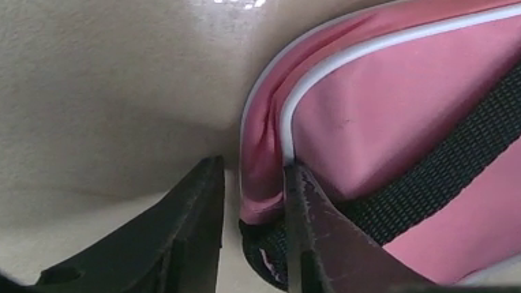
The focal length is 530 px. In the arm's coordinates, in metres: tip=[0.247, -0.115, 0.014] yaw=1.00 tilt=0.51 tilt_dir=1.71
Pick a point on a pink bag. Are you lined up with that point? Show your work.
Pink bag: pixel (383, 94)
Spot straight below the gripper: (253, 171)
Error right in the image ≈ 0.031 m
Error up in the image ≈ 0.025 m
Image right, in the arm's axes = (cos(yaw), sin(yaw)) = (cos(1.00), sin(1.00)) = (0.540, 0.841)
Image up, in the arm's axes = (-sin(yaw), cos(yaw)) = (-0.841, 0.540)
Move = error right × image right + error up × image up = 0.031 × (0.540, 0.841) + 0.025 × (-0.841, 0.540) = (-0.004, 0.040) m
Target = tip + move = (0.247, -0.115) + (-0.004, 0.040) = (0.243, -0.075) m
Length of the move = √((-0.004)² + 0.040²) = 0.040 m
Lined up (within 0.02 m)? 0.040 ≥ 0.02, so no
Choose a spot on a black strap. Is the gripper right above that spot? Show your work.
Black strap: pixel (520, 94)
Spot straight below the gripper: (253, 171)
Error right in the image ≈ 0.070 m
Error up in the image ≈ 0.021 m
Image right, in the arm's axes = (cos(yaw), sin(yaw)) = (cos(1.00), sin(1.00)) = (0.540, 0.841)
Image up, in the arm's axes = (-sin(yaw), cos(yaw)) = (-0.841, 0.540)
Move = error right × image right + error up × image up = 0.070 × (0.540, 0.841) + 0.021 × (-0.841, 0.540) = (0.020, 0.070) m
Target = tip + move = (0.247, -0.115) + (0.020, 0.070) = (0.267, -0.045) m
Length of the move = √(0.020² + 0.070²) = 0.073 m
Lined up (within 0.02 m)? 0.073 ≥ 0.02, so no
